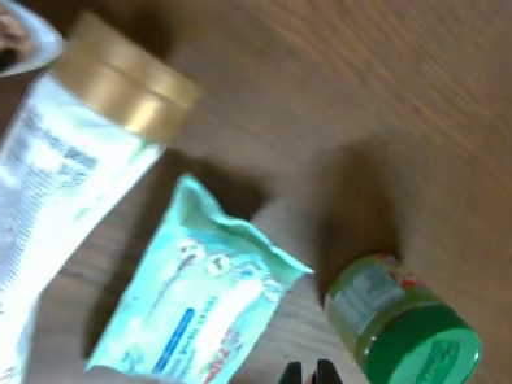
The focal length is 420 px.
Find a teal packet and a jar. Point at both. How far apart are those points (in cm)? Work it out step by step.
Teal packet: pixel (202, 310), depth ≈ 21.3 cm
Jar: pixel (411, 340), depth ≈ 22.7 cm
Offset across the image ≈ 11.0 cm
Depth offset = 22.7 - 21.3 = 1.4 cm
Total distance = sqrt(offset across the image^2 + depth offset^2) = sqrt(11.0^2 + 1.4^2) = 11.1 cm
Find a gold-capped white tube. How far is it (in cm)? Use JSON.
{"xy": [20, 261], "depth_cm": 15.3}
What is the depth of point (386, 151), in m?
0.259
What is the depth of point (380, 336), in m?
0.239
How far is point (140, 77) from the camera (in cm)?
14.4
